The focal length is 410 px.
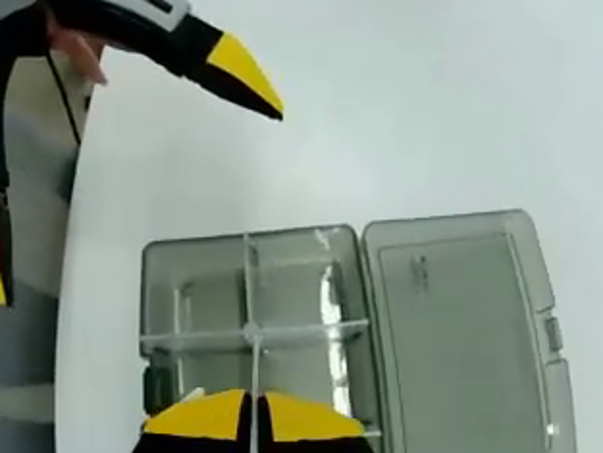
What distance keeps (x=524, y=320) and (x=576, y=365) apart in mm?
70

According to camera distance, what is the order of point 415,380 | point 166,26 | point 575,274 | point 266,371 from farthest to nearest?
1. point 575,274
2. point 266,371
3. point 415,380
4. point 166,26

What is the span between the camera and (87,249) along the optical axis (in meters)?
0.257

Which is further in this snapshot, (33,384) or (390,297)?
(33,384)

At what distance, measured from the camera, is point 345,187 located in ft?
0.909

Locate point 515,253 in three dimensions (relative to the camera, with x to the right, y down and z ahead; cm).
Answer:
(13.3, 1.7, 22.7)

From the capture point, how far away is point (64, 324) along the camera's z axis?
0.234 metres

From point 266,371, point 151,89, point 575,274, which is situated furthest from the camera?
point 151,89

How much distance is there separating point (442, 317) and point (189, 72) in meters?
0.182

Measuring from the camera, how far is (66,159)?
0.954 feet

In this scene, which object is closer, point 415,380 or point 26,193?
point 415,380

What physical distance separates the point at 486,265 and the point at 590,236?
0.402ft

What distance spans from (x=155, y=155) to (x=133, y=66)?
113 mm

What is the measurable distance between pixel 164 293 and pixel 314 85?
0.199m

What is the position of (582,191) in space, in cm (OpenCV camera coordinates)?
(23.3, -2.6, 27.7)

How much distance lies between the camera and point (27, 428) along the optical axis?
0.790 ft

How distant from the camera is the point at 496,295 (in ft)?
0.715

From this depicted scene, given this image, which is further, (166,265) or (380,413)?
(166,265)

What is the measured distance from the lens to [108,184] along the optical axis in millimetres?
279

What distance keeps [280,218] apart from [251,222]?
0.019 metres

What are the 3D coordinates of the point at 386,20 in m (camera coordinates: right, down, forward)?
(0.087, -0.199, 0.357)

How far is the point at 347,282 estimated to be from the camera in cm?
22.7

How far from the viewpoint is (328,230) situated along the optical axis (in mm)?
215
